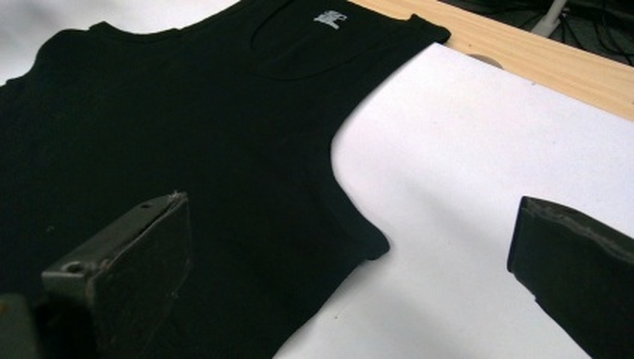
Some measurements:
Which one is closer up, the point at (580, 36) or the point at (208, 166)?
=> The point at (208, 166)
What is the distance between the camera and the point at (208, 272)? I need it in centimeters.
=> 19.7 centimeters
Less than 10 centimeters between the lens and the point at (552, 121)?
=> No
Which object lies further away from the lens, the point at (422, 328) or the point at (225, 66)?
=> The point at (225, 66)
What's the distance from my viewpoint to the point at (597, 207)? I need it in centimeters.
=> 20.0 centimeters
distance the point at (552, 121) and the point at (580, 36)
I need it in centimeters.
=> 143.6 centimeters
